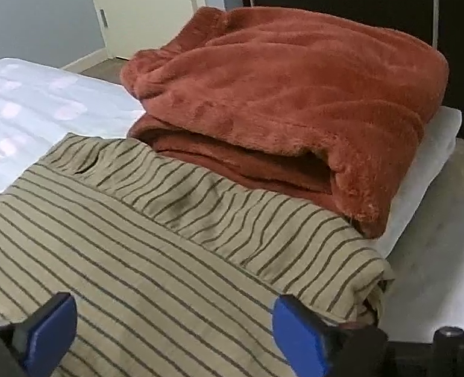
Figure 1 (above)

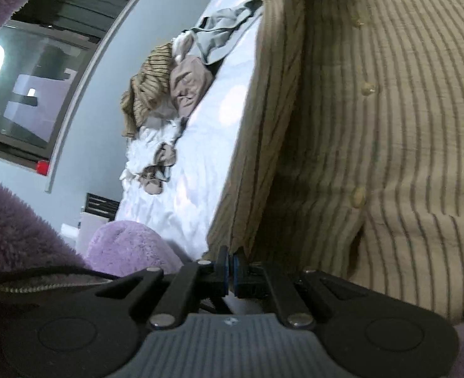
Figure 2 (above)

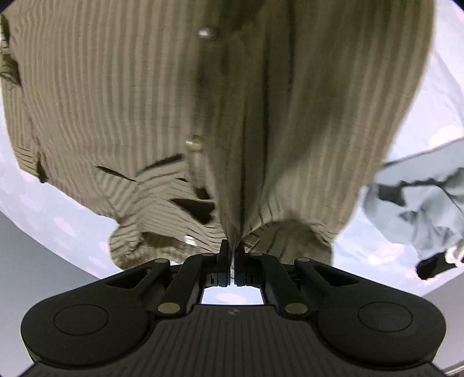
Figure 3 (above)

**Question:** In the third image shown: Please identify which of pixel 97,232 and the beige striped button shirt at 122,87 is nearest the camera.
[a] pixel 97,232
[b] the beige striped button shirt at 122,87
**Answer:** b

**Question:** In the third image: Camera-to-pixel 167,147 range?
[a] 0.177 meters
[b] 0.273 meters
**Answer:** a

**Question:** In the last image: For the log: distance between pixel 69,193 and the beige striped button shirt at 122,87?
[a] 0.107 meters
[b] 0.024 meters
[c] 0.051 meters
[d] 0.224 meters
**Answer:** d

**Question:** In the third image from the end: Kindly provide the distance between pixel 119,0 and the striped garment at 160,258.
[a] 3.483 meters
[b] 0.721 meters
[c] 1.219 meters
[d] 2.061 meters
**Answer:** d

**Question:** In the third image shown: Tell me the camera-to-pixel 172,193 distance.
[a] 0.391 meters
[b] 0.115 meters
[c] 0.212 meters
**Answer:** c

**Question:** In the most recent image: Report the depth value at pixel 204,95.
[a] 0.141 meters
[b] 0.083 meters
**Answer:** a

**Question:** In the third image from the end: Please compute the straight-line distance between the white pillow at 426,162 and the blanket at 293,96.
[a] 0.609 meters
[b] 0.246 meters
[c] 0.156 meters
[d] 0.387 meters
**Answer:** c

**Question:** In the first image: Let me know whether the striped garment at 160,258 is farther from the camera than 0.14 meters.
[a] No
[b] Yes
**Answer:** b

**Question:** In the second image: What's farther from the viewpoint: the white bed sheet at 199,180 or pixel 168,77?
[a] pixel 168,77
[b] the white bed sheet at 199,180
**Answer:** a

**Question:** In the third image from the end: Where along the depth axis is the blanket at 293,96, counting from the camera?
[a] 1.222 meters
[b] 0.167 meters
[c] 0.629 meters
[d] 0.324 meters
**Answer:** d

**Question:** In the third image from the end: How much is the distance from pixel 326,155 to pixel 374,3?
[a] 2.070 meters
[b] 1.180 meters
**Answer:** b

